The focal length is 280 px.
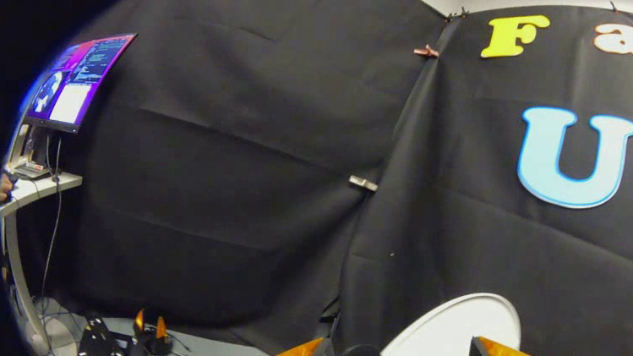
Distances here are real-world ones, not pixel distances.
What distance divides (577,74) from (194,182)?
4.299 feet

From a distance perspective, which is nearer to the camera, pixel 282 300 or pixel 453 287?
pixel 453 287

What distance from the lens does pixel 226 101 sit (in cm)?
87.6

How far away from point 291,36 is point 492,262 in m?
1.090

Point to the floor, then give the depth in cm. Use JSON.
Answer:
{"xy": [220, 354], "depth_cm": 97.3}

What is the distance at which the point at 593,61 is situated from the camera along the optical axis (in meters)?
0.477

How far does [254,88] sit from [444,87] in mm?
795

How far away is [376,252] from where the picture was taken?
3.395 feet

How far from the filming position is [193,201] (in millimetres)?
916

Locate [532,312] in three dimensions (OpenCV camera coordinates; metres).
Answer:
(0.507, 0.361, 0.437)

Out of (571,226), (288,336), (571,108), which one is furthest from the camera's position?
(288,336)

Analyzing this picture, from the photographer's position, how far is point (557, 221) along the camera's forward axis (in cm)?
48.1

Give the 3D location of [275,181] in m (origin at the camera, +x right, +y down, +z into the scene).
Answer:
(-0.145, 0.009, 0.982)

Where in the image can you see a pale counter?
(39, 191)

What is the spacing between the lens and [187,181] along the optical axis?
0.897 m

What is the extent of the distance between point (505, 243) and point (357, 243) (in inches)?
23.71

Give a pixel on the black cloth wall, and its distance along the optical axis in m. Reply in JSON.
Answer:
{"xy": [237, 171], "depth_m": 0.934}

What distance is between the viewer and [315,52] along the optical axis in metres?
0.938

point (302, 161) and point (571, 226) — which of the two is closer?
point (571, 226)

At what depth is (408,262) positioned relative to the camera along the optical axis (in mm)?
924
